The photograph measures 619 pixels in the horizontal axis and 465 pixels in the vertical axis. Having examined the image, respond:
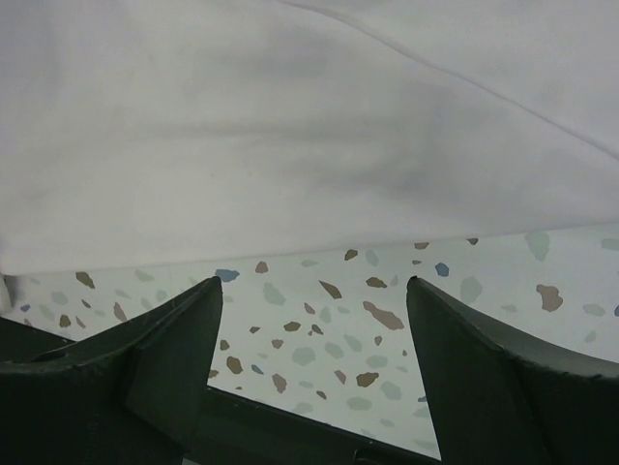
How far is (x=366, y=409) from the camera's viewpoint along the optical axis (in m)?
0.296

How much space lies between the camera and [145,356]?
8.1 centimetres

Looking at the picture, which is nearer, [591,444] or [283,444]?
[591,444]

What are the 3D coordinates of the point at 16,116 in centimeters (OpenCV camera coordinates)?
(-21.3, -8.6, 26.7)

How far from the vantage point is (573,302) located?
215 mm

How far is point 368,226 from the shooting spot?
229mm

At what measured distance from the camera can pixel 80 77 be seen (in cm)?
23.9

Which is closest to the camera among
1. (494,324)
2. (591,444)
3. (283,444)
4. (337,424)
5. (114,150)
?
(591,444)

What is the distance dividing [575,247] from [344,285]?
133 mm

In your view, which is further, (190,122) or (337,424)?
(337,424)

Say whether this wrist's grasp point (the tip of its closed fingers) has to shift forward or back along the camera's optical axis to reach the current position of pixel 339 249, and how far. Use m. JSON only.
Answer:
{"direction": "forward", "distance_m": 0.092}

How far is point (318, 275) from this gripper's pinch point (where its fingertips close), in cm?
10.5

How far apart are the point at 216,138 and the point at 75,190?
0.131 meters

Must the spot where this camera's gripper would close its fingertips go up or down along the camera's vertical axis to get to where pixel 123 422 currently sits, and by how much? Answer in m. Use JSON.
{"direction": "down", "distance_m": 0.018}

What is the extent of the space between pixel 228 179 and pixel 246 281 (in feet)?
0.248

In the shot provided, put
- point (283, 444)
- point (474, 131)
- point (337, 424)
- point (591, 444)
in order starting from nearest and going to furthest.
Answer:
1. point (591, 444)
2. point (474, 131)
3. point (337, 424)
4. point (283, 444)

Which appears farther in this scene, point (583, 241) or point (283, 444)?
point (283, 444)

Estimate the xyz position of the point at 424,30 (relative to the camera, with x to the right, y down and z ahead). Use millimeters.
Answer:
(50, -98, 178)

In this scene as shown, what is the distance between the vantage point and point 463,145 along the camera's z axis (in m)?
0.195

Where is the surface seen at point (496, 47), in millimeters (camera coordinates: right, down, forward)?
(83, -88, 173)

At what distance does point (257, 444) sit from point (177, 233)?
21.1 cm

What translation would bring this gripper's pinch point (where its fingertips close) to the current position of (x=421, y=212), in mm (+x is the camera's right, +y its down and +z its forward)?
(61, -33, 67)

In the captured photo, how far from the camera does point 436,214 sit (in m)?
0.215

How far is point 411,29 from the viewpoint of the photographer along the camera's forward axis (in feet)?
0.588

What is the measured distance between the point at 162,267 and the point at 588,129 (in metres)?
0.281

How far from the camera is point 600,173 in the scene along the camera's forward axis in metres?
0.184

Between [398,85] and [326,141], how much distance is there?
4.8 centimetres
